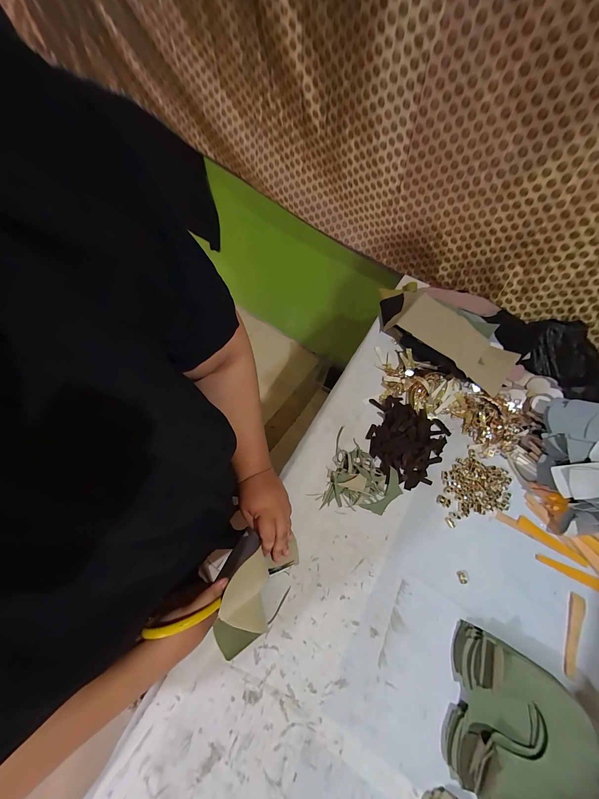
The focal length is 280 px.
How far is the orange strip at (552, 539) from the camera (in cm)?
48.2
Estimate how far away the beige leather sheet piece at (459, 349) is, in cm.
60.6
